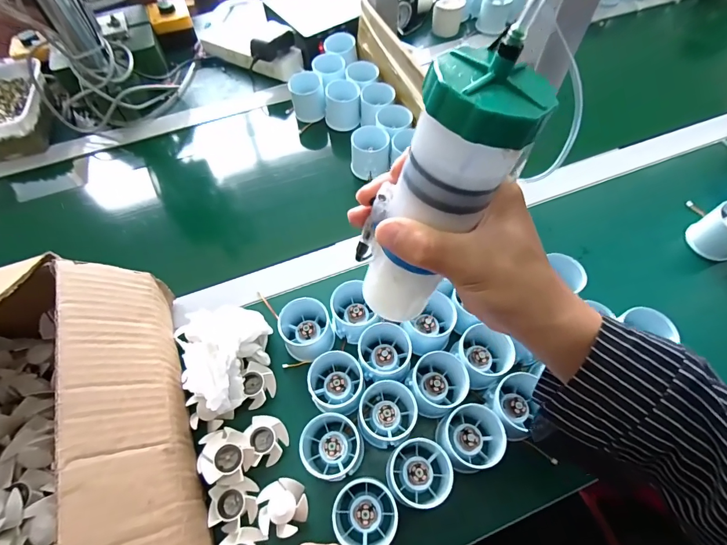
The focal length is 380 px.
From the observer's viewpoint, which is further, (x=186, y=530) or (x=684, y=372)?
(x=186, y=530)

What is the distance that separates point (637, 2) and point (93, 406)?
113.6cm

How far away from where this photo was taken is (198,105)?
652 mm

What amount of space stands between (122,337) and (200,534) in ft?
0.59

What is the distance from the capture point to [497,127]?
160mm

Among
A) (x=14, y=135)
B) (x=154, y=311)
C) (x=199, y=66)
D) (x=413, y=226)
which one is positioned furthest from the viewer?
(x=199, y=66)

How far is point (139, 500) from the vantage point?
27.5cm

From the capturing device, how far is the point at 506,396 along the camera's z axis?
37.0cm

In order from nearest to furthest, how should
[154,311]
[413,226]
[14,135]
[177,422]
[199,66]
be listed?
[413,226], [177,422], [154,311], [14,135], [199,66]

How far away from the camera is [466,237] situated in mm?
214

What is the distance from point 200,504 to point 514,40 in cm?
39.6

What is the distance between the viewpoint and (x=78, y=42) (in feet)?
1.79

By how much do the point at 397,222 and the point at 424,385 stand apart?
21.9cm

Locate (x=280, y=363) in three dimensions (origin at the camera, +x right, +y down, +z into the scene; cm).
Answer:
(-8.9, 9.8, 40.9)

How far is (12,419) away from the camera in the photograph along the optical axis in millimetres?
339

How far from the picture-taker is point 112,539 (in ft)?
0.83

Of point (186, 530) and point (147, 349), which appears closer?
point (186, 530)

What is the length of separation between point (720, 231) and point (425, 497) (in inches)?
17.89

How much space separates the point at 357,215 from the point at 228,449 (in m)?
0.25

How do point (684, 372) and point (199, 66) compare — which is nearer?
point (684, 372)

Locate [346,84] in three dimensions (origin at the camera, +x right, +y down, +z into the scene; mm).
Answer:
(-25, -290, 585)

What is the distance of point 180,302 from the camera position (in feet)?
1.49

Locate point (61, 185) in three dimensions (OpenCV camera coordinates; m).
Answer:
(-0.517, -0.149, 0.650)
